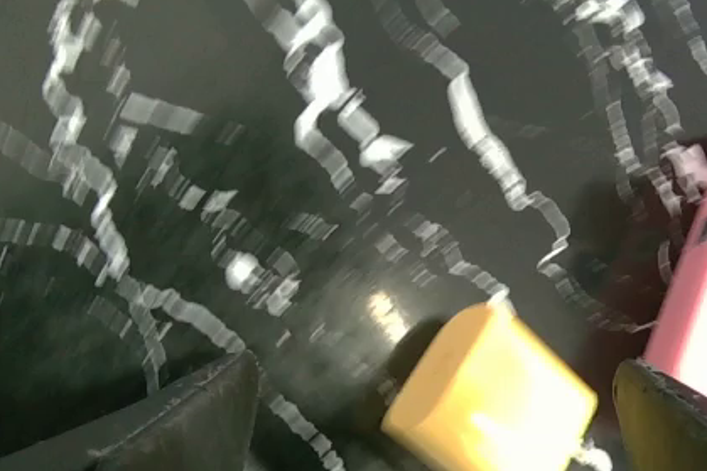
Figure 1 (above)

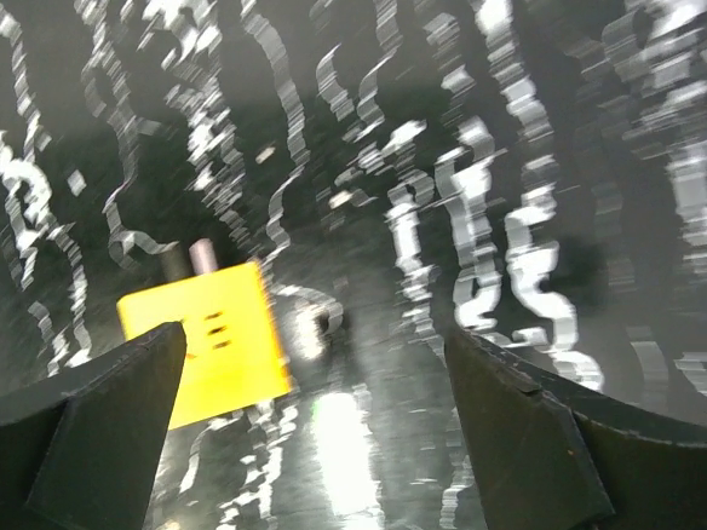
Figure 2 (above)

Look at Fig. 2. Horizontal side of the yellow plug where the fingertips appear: right
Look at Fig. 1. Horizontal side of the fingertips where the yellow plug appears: right
